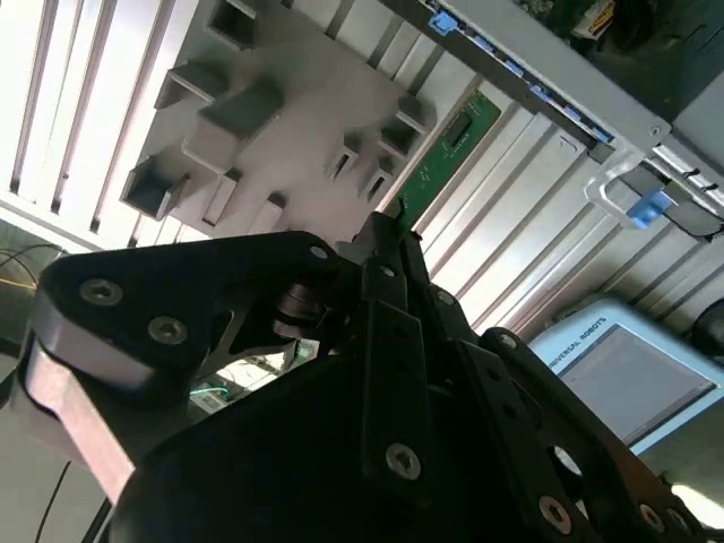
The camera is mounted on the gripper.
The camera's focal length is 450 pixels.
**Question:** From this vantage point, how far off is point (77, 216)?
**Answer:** 45 centimeters

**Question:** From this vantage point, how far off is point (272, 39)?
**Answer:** 35 centimeters

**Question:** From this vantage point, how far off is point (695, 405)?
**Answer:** 51 centimeters

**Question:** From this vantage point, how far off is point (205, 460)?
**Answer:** 6 centimeters

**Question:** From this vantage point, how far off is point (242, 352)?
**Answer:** 11 centimeters

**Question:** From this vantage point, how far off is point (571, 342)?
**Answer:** 45 centimeters

